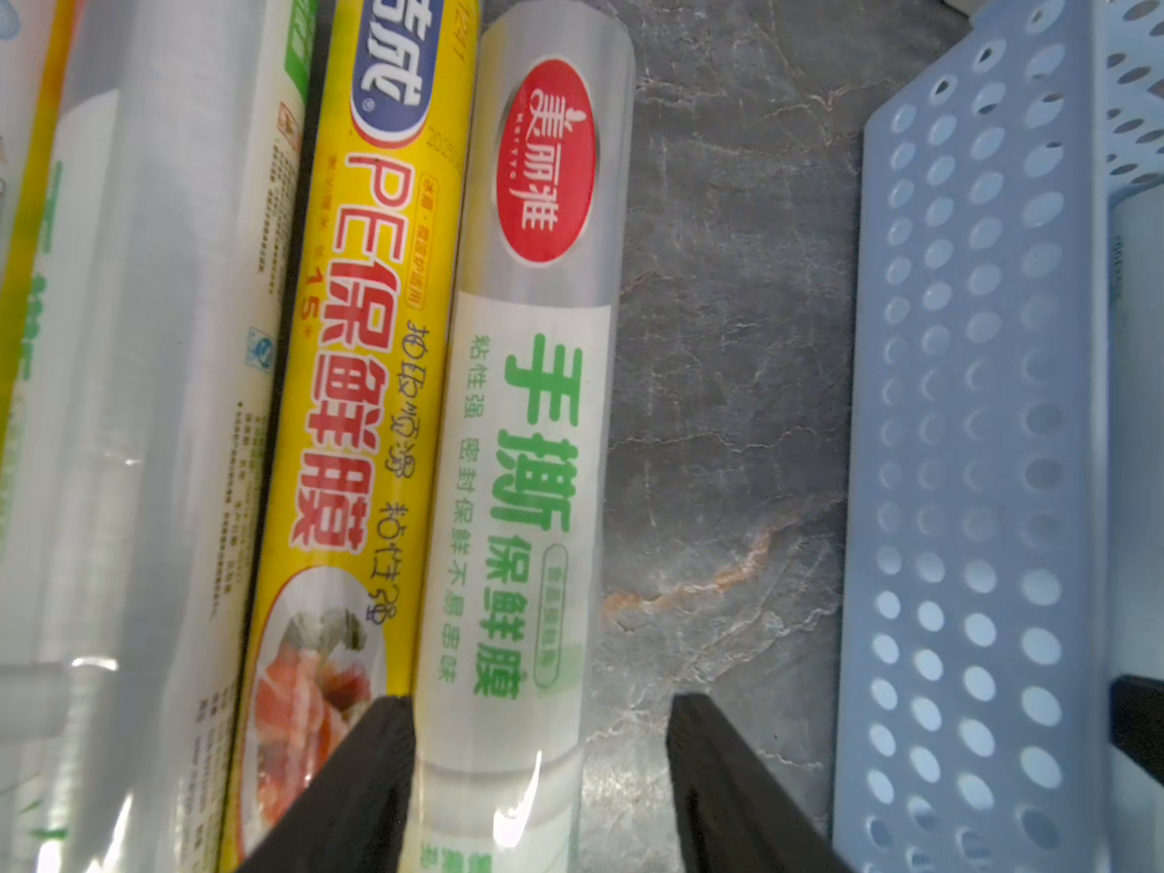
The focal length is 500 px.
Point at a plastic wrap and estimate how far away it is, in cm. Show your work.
Pixel: (514, 554)
Opposite edges: (442, 439), (604, 454)
Span in pixels = sqrt((604 - 442)^2 + (454 - 439)^2) = 163 px
Physical span: about 4.2 cm
Depth = focal length * physical span / span in pixels = 500 * 4.2 / 163 = 12.9 cm
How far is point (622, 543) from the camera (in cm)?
17.8
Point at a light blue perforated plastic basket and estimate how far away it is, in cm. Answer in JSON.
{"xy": [1033, 127], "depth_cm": 15.2}
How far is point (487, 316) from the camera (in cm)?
12.6
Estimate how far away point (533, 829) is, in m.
0.117
